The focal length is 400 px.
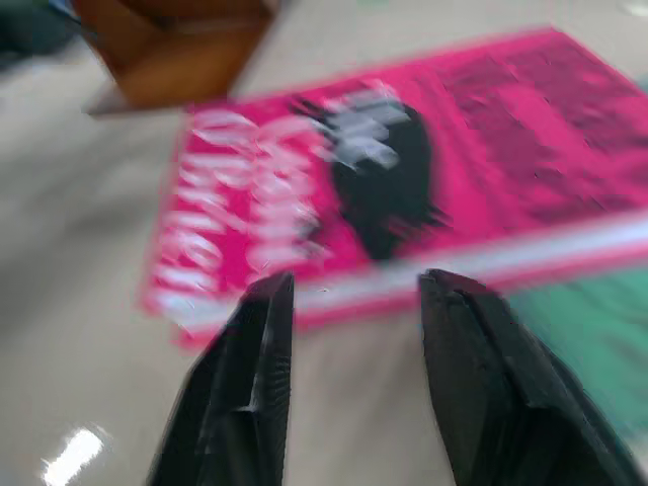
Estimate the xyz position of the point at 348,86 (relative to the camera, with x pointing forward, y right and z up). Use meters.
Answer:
(0.242, 0.019, 0.095)

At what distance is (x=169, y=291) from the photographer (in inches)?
6.72

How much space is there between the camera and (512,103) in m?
0.202

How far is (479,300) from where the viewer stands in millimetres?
74

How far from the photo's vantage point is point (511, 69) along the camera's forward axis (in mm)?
221

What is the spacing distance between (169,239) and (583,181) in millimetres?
182

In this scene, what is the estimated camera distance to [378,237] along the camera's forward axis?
0.164m

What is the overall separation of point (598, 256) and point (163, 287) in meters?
0.183

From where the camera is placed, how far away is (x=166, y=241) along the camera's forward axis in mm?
188

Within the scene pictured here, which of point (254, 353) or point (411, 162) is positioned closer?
point (254, 353)

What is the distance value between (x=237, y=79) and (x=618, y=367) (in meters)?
0.381

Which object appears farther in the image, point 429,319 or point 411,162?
point 411,162

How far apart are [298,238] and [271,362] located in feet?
0.352

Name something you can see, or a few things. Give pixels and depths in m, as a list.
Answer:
- book [405, 191]: 0.177 m

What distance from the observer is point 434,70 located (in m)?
0.237

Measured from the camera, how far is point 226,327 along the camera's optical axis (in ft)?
0.236

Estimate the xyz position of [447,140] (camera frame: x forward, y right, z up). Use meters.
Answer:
(0.194, 0.063, 0.050)

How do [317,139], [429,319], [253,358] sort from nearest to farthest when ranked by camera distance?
[253,358]
[429,319]
[317,139]
